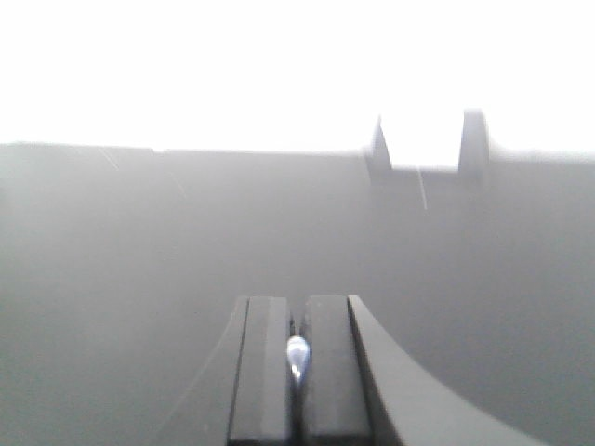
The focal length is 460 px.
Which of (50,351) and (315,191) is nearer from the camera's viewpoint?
(50,351)

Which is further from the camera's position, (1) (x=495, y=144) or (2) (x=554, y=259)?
(1) (x=495, y=144)

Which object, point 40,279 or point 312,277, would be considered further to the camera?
point 40,279

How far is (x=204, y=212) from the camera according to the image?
1.999 ft

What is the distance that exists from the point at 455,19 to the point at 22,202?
66.9 cm

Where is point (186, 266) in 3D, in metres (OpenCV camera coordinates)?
(-0.119, 0.063, 0.501)

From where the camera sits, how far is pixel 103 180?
754mm

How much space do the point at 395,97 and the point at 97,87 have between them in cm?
53.6

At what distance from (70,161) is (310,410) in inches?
34.94

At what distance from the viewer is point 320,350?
0.10 metres

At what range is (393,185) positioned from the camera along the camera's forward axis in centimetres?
59.5

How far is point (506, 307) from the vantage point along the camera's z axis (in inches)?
15.01

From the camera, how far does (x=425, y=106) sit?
24.57 inches

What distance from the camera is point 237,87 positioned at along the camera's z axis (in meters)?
0.73

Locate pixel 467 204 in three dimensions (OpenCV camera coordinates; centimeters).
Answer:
(19.7, -0.5, 53.1)

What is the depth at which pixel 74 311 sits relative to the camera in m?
0.46

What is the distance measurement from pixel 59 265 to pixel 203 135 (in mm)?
358

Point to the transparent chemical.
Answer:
[298,355]
